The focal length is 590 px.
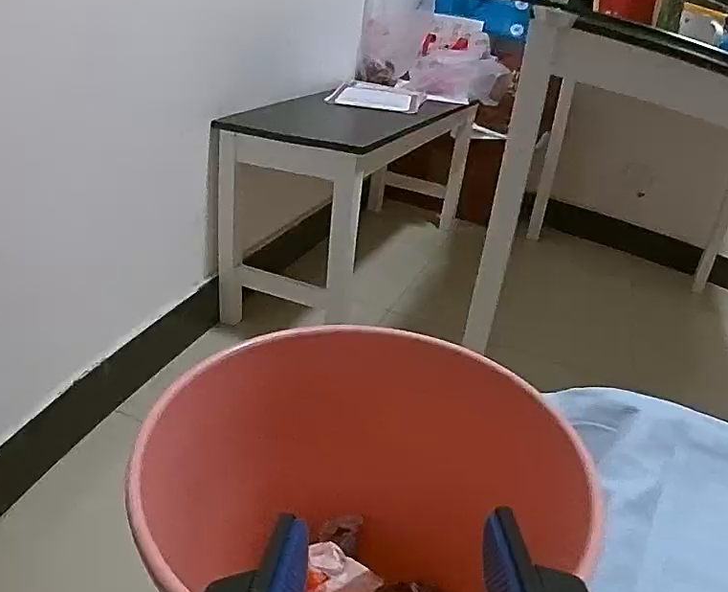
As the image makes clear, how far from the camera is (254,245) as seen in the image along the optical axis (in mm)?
1374

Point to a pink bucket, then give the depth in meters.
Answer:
(353, 357), 0.356 meters

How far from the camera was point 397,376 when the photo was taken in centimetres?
35.8

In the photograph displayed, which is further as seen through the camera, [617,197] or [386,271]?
[617,197]

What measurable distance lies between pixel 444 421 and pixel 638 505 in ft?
0.422

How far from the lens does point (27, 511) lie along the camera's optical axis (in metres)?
0.765

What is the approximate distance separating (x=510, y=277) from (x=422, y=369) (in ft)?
4.436

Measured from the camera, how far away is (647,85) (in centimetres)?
72.2

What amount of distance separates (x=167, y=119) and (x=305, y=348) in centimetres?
74.8

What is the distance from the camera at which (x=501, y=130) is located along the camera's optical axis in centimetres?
181.9

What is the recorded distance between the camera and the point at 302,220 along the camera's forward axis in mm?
1555

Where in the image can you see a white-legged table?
[726, 69]

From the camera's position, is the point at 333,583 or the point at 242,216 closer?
the point at 333,583

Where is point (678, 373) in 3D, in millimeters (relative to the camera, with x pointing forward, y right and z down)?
(1321, 788, 174)

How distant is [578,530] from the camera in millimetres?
245

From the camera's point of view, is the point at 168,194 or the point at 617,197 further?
the point at 617,197

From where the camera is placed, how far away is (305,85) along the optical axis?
4.449 feet

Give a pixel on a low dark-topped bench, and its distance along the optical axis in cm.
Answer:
(345, 126), 111.9 cm

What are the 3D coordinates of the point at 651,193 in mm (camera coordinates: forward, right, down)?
(1837, 975, -375)

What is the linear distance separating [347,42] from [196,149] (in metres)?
0.643
